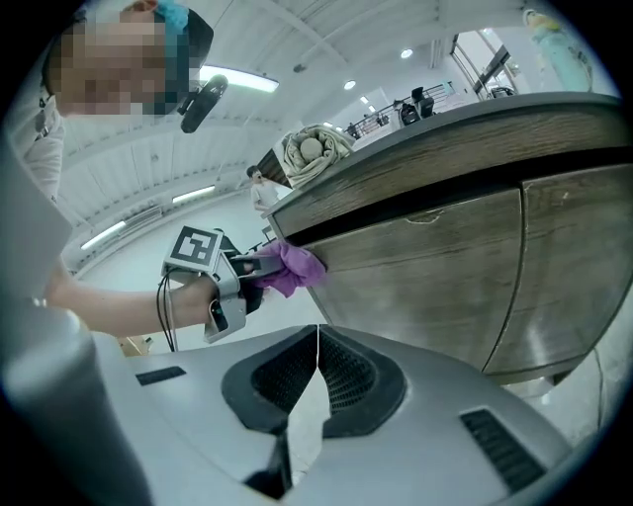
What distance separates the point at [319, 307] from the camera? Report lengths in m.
0.36

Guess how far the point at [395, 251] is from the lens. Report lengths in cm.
20

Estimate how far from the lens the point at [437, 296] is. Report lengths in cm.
19

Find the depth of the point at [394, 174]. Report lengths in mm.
151

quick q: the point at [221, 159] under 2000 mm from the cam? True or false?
False.

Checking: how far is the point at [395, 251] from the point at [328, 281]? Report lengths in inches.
6

